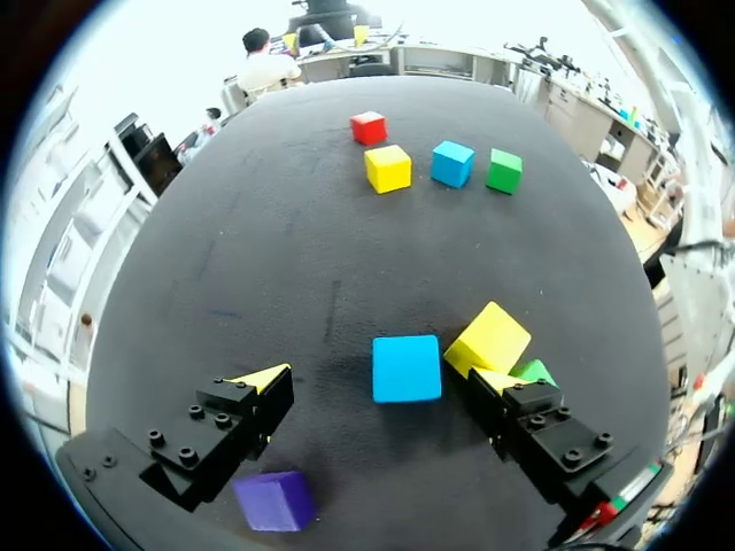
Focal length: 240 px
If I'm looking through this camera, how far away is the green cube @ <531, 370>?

9.6 cm

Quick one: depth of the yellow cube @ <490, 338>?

10.6 cm

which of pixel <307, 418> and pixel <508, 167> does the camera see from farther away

pixel <508, 167>

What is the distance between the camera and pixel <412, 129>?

27.2 cm

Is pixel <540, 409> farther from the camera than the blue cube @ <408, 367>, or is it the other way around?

the blue cube @ <408, 367>

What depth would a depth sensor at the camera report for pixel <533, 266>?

15.9 cm

